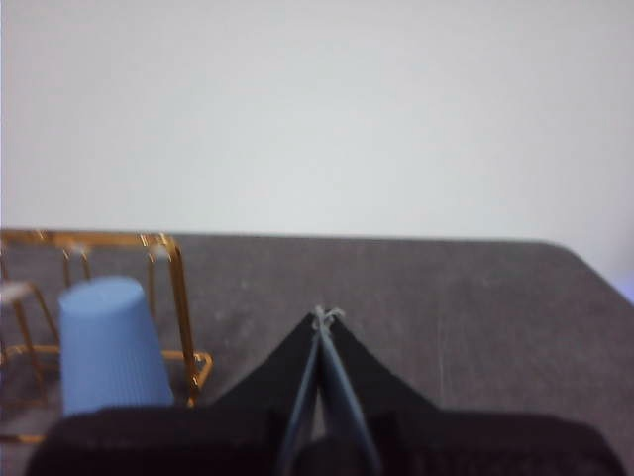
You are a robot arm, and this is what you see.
I'd like the distance from the camera to the rack at (x=177, y=288). (in mm) Roughly is fine.
385 millimetres
For pixel (x=165, y=239) and pixel (x=590, y=156), which is farther from the camera?
pixel (x=590, y=156)
Which is the more distant of the cup at (x=110, y=343) and pixel (x=262, y=166)?
pixel (x=262, y=166)
Looking at this photo, what's the depth of pixel (x=111, y=293) (mm)? Roughly is fine.
338 millimetres
Who's closer to the camera, pixel (x=461, y=246) or pixel (x=205, y=324)?
pixel (x=205, y=324)
